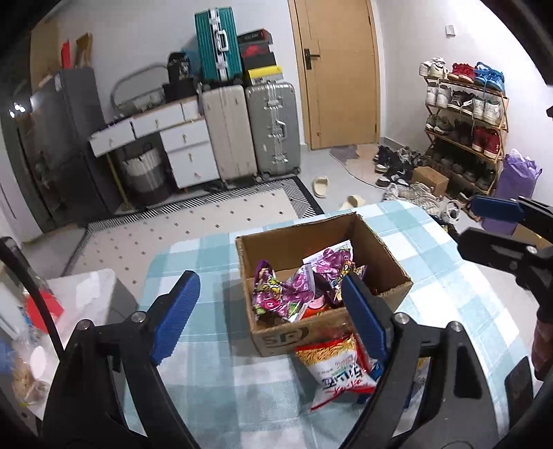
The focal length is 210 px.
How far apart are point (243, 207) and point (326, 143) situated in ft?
4.397

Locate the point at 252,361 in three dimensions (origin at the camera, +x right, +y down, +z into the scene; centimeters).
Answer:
(-2.9, 22.6, 27.7)

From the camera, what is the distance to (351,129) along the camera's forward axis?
2.198 m

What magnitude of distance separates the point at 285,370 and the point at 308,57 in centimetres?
231.7

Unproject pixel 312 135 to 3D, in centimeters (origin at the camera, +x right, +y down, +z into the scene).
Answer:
(44.4, -89.2, 216.1)

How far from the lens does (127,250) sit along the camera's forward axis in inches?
50.37

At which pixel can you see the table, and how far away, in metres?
(214, 363), 0.276 metres

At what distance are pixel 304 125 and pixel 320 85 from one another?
48.7cm

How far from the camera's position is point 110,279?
1.841 feet

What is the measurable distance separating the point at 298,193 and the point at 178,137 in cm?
102.4

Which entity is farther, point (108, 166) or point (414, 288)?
point (108, 166)

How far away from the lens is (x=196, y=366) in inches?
10.58

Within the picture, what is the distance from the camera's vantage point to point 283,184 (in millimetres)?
1704

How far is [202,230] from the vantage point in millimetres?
1340

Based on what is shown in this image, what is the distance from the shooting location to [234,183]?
5.760ft

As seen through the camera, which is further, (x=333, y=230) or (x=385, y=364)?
(x=333, y=230)

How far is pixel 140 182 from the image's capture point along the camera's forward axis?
5.103ft

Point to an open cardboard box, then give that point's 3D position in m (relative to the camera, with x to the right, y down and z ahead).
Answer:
[387,266], at (0.179, 0.076, 0.287)

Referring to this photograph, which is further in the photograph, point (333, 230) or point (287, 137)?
point (287, 137)
